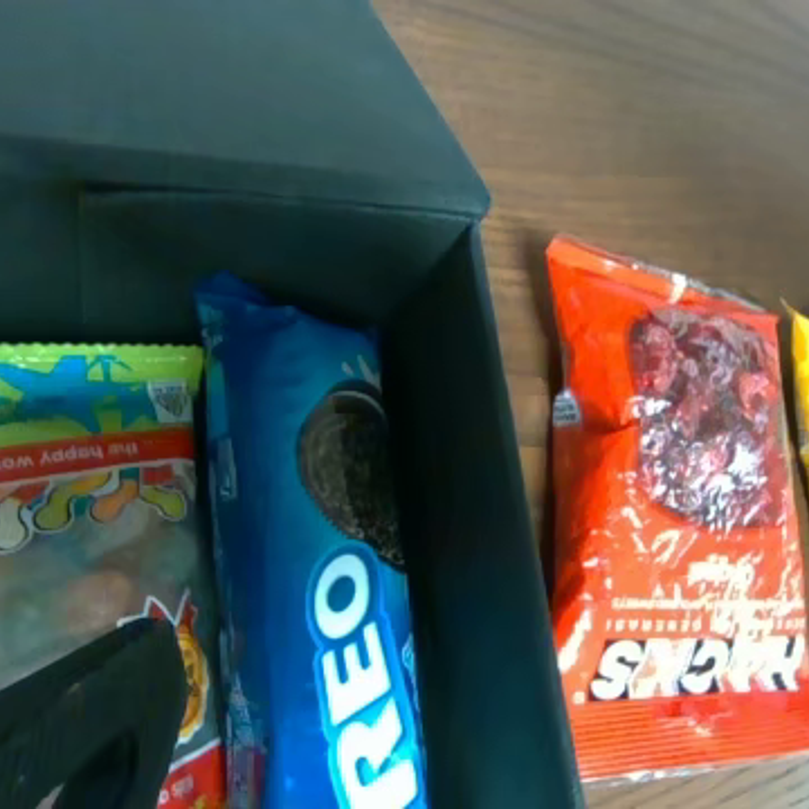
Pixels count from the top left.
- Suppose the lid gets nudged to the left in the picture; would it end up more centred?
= no
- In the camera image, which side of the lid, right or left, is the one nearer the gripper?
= right
